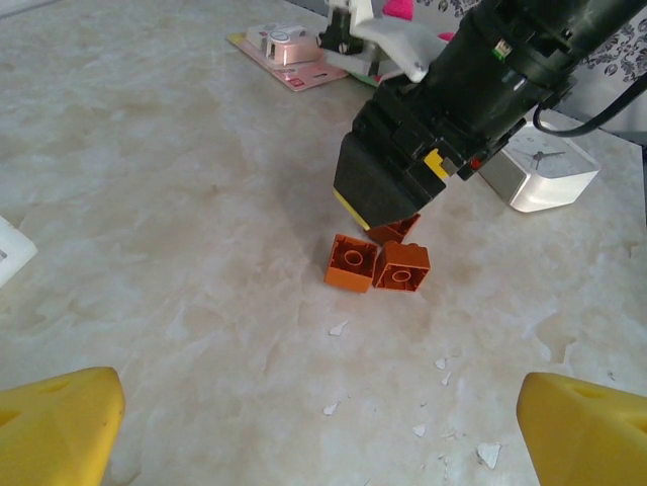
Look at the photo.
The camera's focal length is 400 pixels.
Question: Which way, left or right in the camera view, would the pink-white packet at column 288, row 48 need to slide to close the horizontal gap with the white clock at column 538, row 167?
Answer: right

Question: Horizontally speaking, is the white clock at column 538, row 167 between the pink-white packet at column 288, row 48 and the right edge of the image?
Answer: yes

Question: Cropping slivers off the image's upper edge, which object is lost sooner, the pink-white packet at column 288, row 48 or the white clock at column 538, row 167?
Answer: the pink-white packet

